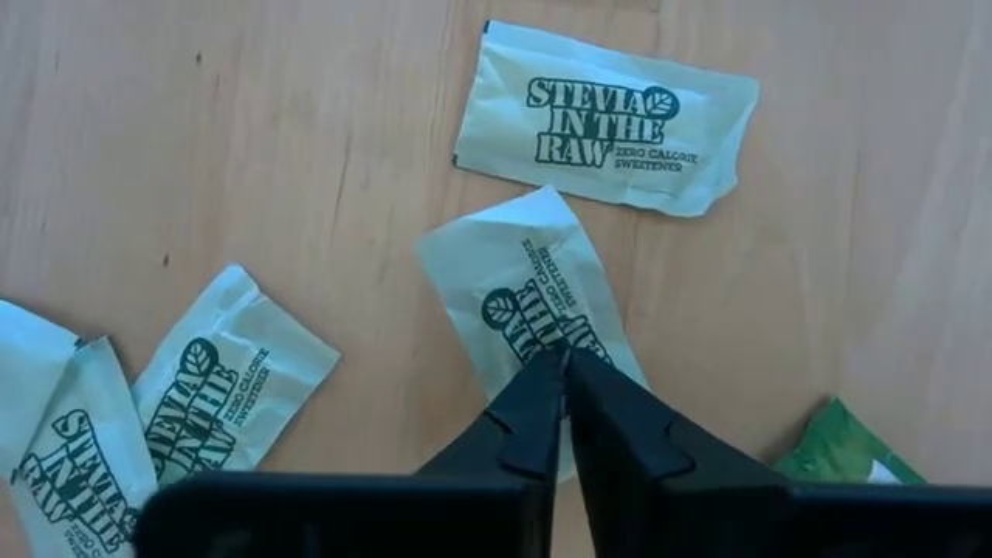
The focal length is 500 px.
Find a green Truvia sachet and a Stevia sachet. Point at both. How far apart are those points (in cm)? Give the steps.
Green Truvia sachet: pixel (837, 451), depth: about 10.6 cm
Stevia sachet: pixel (613, 121), depth: about 10.9 cm
Gap in the image plane: about 8.6 cm
Depth gap = 10.9 - 10.6 = 0.3 cm
Distance = sqrt(gap in the image plane^2 + depth gap^2) = sqrt(8.6^2 + 0.3^2) = 8.6 cm
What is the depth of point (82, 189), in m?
0.111
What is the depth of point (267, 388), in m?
0.109
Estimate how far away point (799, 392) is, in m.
0.108
